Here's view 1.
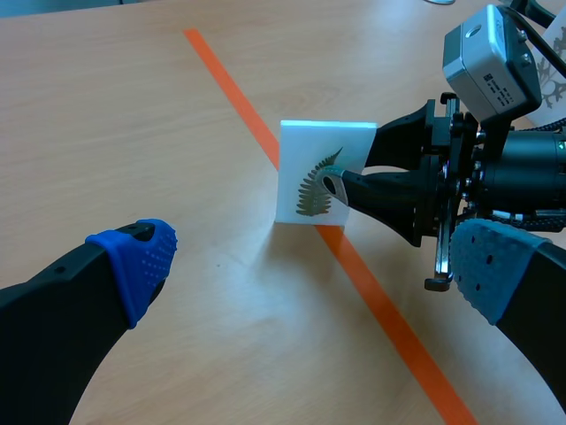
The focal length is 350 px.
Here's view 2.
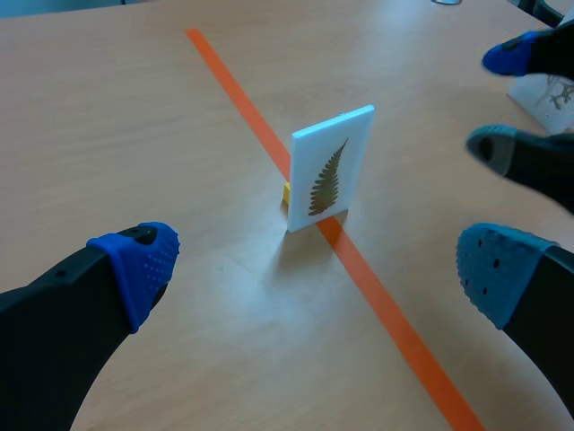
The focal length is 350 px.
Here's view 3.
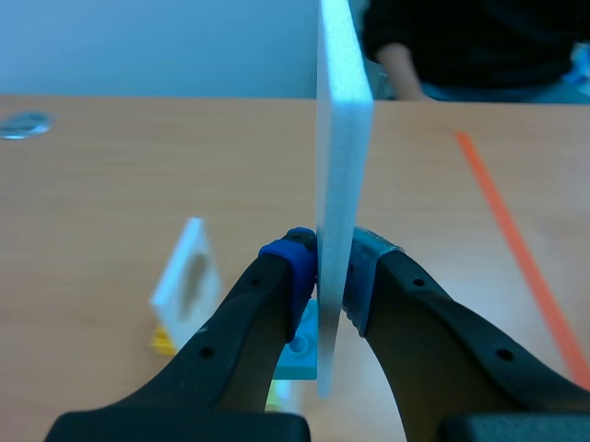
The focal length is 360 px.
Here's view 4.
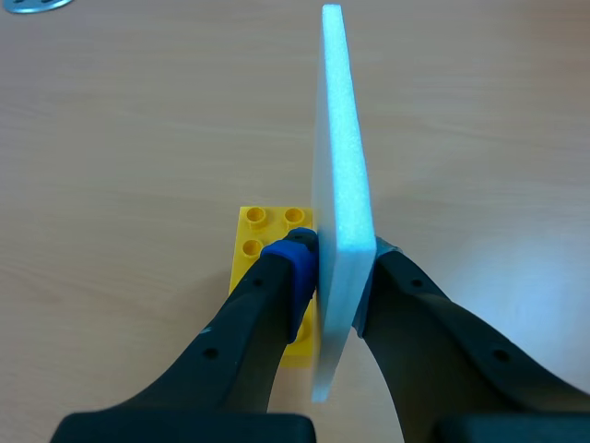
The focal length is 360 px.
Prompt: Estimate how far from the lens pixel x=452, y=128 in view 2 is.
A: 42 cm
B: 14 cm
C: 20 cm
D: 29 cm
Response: A

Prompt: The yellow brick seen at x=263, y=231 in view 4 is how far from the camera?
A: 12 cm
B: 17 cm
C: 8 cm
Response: B

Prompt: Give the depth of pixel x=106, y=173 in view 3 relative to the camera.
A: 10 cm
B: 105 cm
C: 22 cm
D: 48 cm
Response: D

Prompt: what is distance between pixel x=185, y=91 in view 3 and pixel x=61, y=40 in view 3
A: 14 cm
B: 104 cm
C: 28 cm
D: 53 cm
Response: C

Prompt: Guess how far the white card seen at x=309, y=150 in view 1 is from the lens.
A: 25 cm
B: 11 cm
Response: A

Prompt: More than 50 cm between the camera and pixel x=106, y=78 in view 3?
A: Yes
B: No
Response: A

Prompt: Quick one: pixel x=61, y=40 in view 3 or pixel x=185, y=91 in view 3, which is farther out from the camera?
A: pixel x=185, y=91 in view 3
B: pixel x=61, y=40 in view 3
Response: A

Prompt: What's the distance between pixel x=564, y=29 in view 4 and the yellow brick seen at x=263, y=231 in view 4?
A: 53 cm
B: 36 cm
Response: B

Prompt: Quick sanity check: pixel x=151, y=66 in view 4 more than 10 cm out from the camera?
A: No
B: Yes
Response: B

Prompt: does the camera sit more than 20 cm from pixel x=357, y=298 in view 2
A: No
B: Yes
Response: B

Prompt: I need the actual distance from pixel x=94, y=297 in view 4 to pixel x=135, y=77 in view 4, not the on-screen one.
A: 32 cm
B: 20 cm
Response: B

